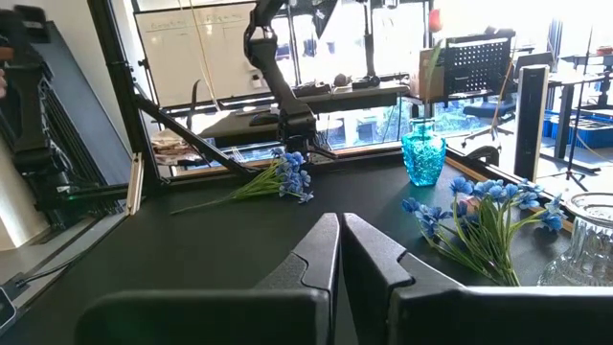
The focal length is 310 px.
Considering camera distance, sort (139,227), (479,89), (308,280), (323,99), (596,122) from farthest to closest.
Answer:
(596,122) > (479,89) > (323,99) > (139,227) > (308,280)

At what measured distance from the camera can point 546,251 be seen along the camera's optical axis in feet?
1.231

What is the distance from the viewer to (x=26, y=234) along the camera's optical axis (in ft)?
8.226

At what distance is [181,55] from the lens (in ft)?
9.787

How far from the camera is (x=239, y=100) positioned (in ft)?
10.415

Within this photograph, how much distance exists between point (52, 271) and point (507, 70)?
9.057 ft

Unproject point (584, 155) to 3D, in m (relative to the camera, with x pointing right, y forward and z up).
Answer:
(2.548, 2.887, 0.166)

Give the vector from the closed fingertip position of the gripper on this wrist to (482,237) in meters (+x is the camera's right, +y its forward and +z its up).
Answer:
(0.196, 0.268, -0.059)

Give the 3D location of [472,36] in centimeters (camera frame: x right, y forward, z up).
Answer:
(112.6, 217.3, 95.9)

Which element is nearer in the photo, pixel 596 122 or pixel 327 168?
pixel 327 168

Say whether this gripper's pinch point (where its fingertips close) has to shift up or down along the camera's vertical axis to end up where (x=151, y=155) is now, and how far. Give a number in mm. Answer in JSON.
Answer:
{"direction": "up", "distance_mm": 59}

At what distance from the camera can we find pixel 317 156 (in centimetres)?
81.1

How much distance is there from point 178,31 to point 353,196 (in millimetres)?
3021

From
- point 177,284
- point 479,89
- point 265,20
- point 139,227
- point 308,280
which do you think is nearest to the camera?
point 308,280

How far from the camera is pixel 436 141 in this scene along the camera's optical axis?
1.894 feet

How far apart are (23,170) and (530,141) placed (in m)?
2.622

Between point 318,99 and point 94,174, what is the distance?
2.453 meters

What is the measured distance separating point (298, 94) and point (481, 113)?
117.37 inches

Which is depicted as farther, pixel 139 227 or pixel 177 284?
pixel 139 227

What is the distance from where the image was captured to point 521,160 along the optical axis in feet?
7.317

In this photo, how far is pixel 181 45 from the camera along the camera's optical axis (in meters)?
2.956

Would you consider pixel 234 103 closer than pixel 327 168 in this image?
No

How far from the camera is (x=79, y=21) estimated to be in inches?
105.64

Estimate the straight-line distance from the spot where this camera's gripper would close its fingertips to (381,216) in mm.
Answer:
418

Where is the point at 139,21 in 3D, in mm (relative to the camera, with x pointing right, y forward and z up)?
(-1629, 2906, 1429)

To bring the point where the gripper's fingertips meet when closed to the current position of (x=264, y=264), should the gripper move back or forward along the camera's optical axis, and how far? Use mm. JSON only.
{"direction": "forward", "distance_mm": 314}

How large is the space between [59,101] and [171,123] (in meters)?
2.407
